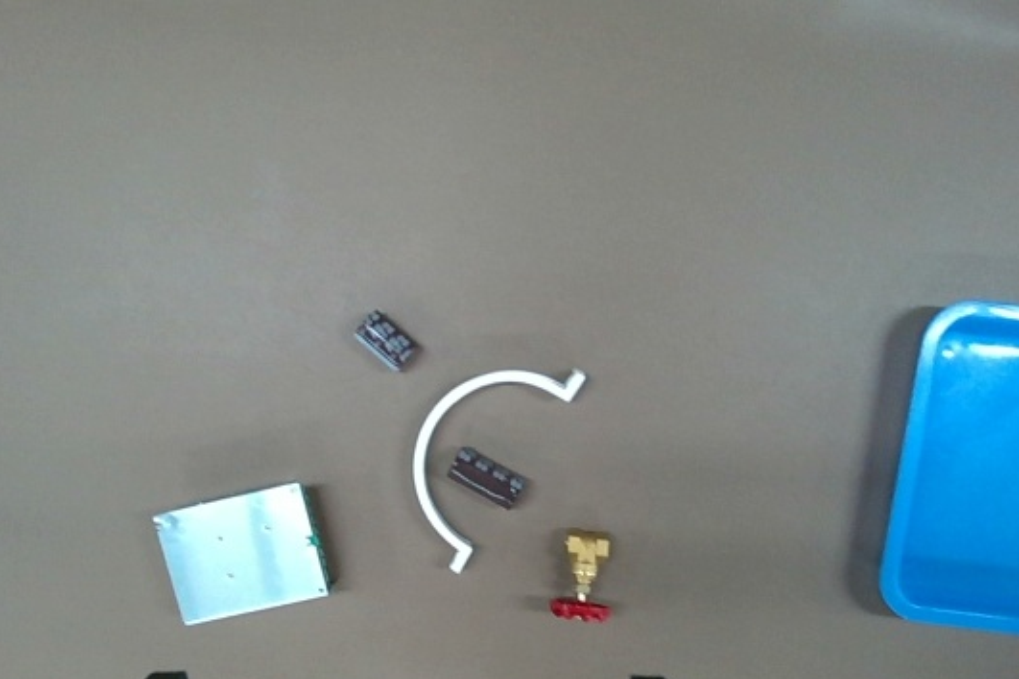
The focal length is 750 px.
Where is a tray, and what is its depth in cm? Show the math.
Position in the image: (975, 524)
Edges: (971, 302), (971, 626)
Size in pixels = 626 - 302 = 324 px
Real size: about 26.4 cm
Depth = focal length * real size / size in pixels = 750 * 26.4 / 324 = 61.1 cm
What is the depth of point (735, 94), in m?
0.602
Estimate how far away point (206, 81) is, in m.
0.620
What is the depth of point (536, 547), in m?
0.648
